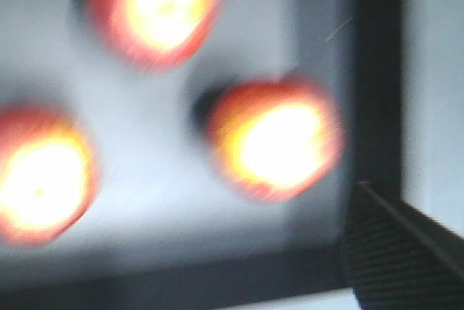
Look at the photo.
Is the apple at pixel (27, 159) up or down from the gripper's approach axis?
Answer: Down.
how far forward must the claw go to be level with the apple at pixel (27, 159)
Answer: 113 millimetres.
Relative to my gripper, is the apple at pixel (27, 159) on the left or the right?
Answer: Left.
